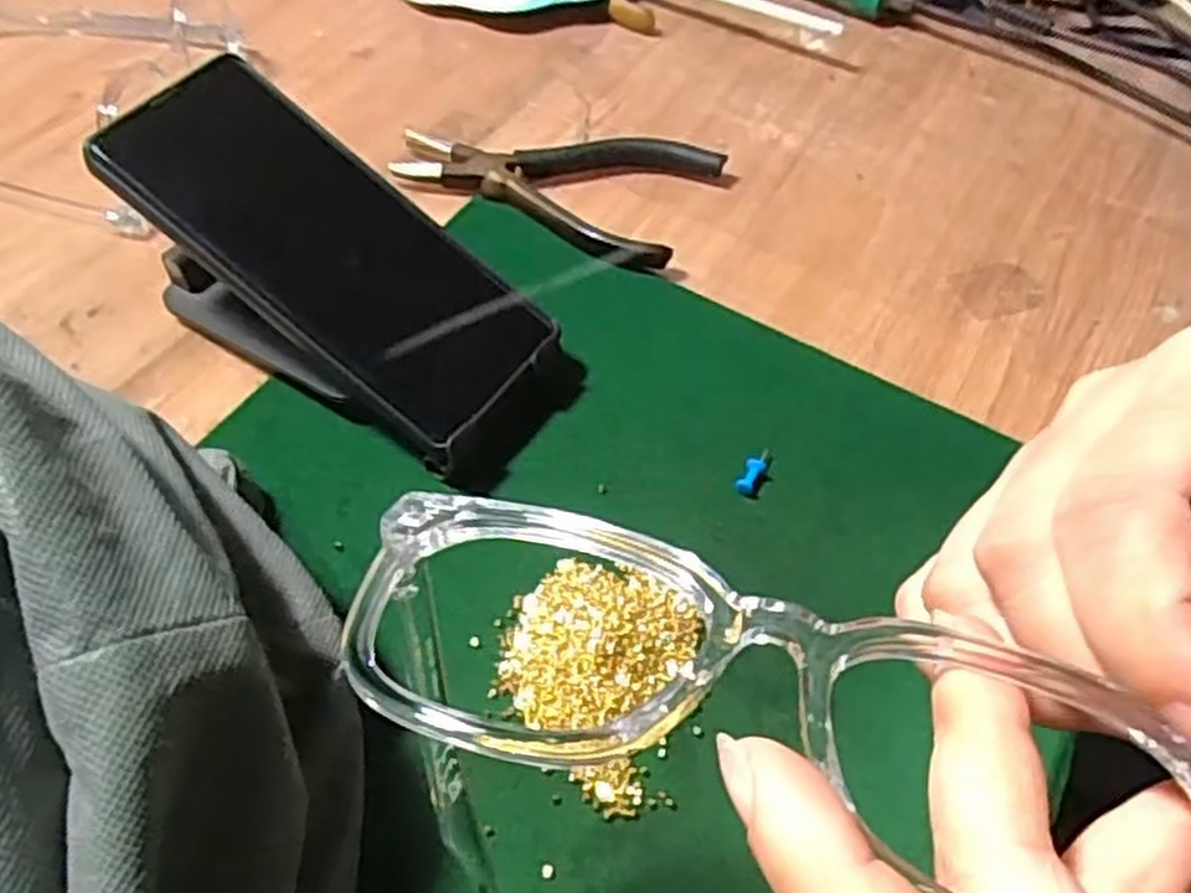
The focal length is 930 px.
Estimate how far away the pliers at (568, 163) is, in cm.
42.9
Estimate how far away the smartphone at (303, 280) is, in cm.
33.8
